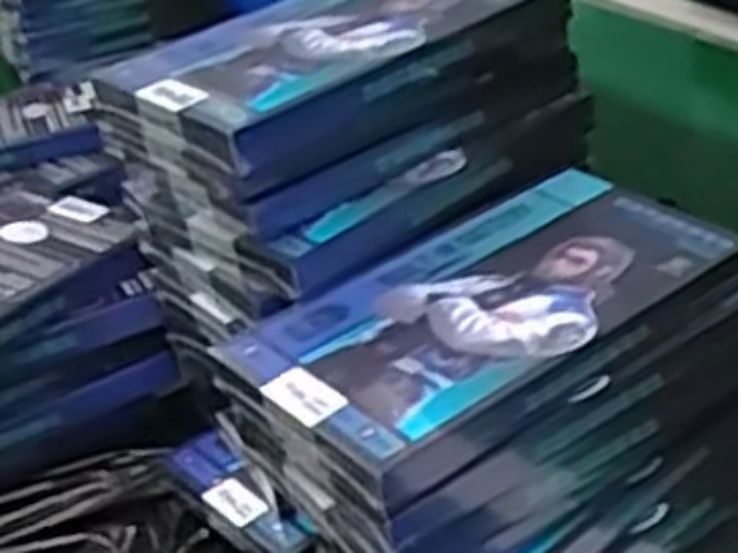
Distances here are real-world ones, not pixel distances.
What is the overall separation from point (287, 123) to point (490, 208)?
90 millimetres

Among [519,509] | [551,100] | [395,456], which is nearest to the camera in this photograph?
[395,456]

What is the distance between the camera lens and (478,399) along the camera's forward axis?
38.7 cm

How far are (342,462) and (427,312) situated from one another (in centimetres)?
6.9

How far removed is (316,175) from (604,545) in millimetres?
166

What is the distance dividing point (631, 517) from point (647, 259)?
0.090 m

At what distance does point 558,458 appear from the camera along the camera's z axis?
16.09 inches

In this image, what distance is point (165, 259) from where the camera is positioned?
1.681 ft

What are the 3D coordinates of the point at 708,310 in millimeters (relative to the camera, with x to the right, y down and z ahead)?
(116, 12, 428)

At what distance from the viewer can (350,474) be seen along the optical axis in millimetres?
375

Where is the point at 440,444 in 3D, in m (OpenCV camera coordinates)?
(0.021, 0.049, 0.375)

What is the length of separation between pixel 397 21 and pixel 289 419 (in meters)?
0.173

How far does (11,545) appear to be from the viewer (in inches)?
21.32

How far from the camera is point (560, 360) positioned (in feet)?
1.307

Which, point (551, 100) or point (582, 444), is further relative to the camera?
point (551, 100)

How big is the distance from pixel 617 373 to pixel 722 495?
0.325 ft

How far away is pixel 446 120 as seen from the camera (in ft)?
1.622

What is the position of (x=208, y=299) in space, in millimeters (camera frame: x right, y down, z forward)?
(-62, 9, 500)

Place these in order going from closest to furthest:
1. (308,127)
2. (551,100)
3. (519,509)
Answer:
(519,509)
(308,127)
(551,100)

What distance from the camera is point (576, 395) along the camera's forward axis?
0.402 m

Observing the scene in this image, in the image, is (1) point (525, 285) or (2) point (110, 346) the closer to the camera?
(1) point (525, 285)

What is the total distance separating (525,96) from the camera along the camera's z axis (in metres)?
0.512

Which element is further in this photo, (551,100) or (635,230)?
(551,100)
